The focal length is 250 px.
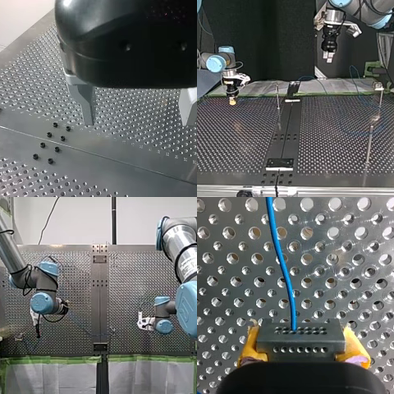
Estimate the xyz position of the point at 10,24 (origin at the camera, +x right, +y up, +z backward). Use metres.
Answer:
(-0.669, 0.566, -2.001)

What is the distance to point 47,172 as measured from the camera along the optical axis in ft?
1.56

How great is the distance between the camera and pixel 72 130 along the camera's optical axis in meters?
0.56

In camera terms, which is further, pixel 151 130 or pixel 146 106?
pixel 146 106

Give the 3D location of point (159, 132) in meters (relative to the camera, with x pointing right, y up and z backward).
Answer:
(0.145, -0.081, -0.581)

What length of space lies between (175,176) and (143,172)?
67 millimetres

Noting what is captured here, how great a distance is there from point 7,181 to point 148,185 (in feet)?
0.85

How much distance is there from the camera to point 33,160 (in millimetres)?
492

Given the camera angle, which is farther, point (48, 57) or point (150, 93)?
point (48, 57)

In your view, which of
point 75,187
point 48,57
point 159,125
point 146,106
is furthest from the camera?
point 48,57

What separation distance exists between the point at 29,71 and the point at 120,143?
32.9 centimetres

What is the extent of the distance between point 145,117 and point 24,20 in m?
1.61

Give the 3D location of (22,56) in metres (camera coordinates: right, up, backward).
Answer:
(-0.218, 0.122, -0.751)

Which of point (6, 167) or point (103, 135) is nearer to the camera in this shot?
point (6, 167)

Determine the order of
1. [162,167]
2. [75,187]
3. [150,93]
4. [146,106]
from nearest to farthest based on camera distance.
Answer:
[75,187] → [162,167] → [146,106] → [150,93]

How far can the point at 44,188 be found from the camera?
45.0 cm

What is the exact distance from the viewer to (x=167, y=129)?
0.59m

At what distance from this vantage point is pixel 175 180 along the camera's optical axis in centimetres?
48.6

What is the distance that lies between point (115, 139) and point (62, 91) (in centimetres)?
19.9

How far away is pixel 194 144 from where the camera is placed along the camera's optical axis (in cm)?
56.5

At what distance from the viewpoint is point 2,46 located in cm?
215.4

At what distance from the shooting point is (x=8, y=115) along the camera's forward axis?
0.57 metres

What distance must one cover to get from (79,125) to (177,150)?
22.7 centimetres
